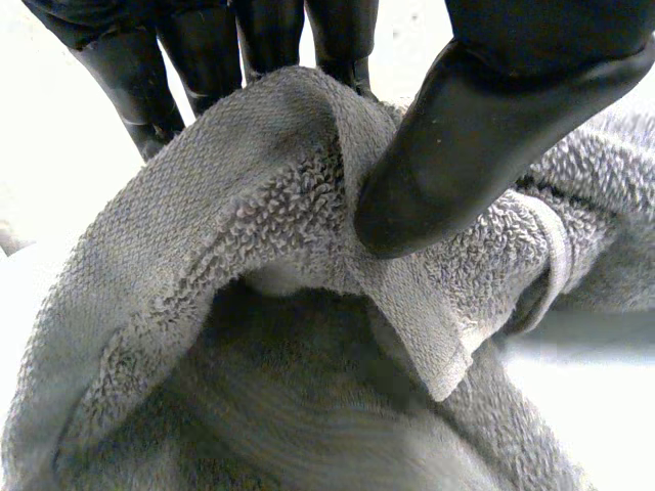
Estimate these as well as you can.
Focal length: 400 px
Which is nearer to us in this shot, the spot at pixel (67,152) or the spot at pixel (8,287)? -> The spot at pixel (8,287).
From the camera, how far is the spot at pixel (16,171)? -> 55.9 centimetres.
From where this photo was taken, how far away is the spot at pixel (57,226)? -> 59.9 centimetres.
